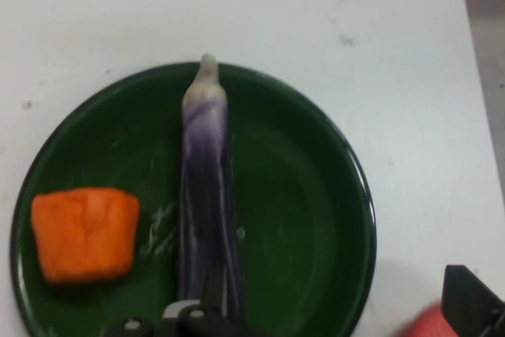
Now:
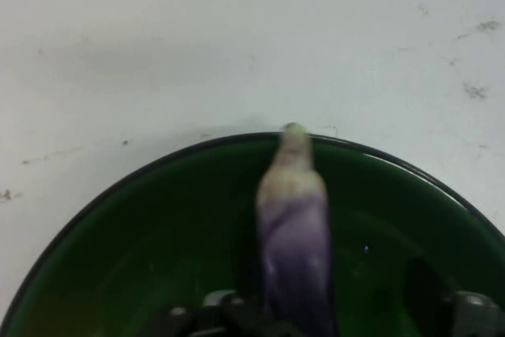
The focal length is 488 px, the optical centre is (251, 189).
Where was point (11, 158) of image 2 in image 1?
[26, 80]
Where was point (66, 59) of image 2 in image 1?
[65, 13]
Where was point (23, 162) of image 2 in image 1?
[35, 83]
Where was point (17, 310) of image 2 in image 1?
[31, 171]
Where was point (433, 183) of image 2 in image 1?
[299, 97]
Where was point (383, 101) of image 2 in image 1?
[283, 47]
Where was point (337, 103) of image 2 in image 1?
[251, 47]
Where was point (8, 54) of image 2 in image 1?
[24, 9]
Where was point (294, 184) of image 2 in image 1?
[204, 92]
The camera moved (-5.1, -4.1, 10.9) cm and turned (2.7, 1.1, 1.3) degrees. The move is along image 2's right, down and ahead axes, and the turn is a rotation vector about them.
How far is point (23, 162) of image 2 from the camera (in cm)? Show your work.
Same point in image 1: (35, 83)
Lens distortion: small
Corrected for the turn = (35, 83) rotated by (-2.7, -1.1, -1.3) degrees = (24, 111)
Shift in y = 111 - 162 = -51 px
Pixels from centre = 111 - 189 = -78 px
Depth = (focal length * move down - pixels from centre * move ahead) / shift = (488 * (-4.1) - (-78) * 10.9) / (-51) = (-2000.8 - (-850.2)) / (-51) = -1150.6 / (-51) = 22.6 cm
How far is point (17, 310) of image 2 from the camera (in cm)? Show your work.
Same point in image 1: (31, 171)
Lens distortion: small
Corrected for the turn = (31, 171) rotated by (-2.7, -1.1, -1.3) degrees = (20, 199)
Shift in y = 199 - 310 = -111 px
Pixels from centre = 199 - 189 = 10 px
Depth = (focal length * move down - pixels from centre * move ahead) / shift = (488 * (-4.1) - 10 * 10.9) / (-111) = (-2000.8 - 109) / (-111) = -2109.8 / (-111) = 19.0 cm
